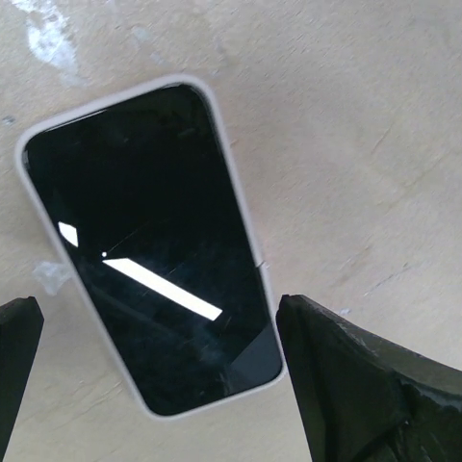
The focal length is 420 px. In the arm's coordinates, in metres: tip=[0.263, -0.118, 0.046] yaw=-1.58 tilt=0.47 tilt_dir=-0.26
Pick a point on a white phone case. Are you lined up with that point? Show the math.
White phone case: at (153, 242)
Going straight down, the gripper lands at: (156, 275)
Gap right in the picture: about -0.001 m
Gap up in the picture: about 0.015 m
Picture right, in the arm's axes = (cos(yaw), sin(yaw)) = (cos(-1.58), sin(-1.58)) = (-0.009, -1.000)
Picture up, in the arm's axes = (-sin(yaw), cos(yaw)) = (1.000, -0.009)
Move = gap right * picture right + gap up * picture up = -0.001 * (-0.009, -1.000) + 0.015 * (1.000, -0.009) = (0.015, 0.001) m
Goal = tip + move = (0.263, -0.118) + (0.015, 0.001) = (0.278, -0.117) m
Length of the move = sqrt(0.015^2 + 0.001^2) = 0.015 m
Lined up (within 0.02 m)? 0.015 < 0.02, so yes
